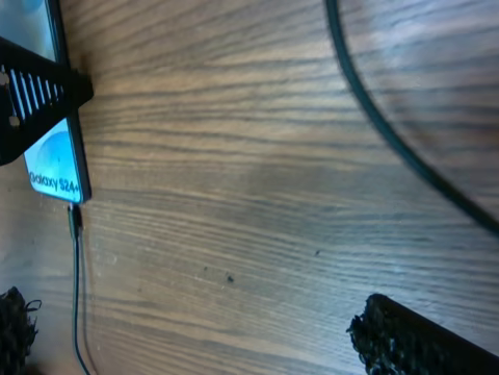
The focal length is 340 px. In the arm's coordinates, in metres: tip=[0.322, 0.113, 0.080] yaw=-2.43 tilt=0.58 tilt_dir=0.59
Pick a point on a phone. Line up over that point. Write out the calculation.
Phone: at (27, 20)
Where the gripper would land: (301, 202)
Gap right in the image ≈ -0.200 m
Gap up in the image ≈ 0.091 m
Image right, in the arm's axes = (cos(yaw), sin(yaw)) = (cos(-2.43), sin(-2.43)) = (-0.757, -0.653)
Image up, in the arm's axes = (-sin(yaw), cos(yaw)) = (0.653, -0.757)
Move = gap right × image right + gap up × image up = -0.200 × (-0.757, -0.653) + 0.091 × (0.653, -0.757) = (0.211, 0.062) m
Target = tip + move = (0.322, 0.113) + (0.211, 0.062) = (0.533, 0.175) m
Distance to move = √(0.211² + 0.062²) = 0.220 m
Already lined up (within 0.02 m)? 0.220 ≥ 0.02, so no
